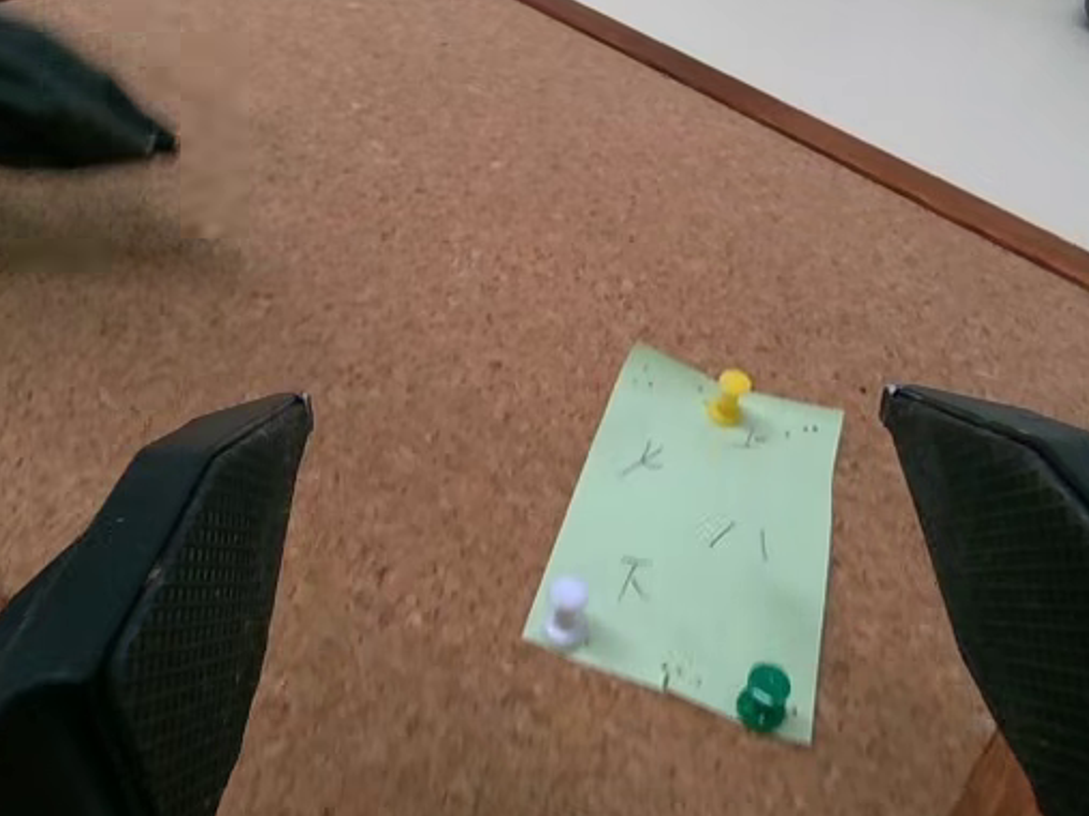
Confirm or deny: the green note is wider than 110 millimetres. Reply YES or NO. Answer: NO.
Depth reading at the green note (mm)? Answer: It's 163 millimetres away.
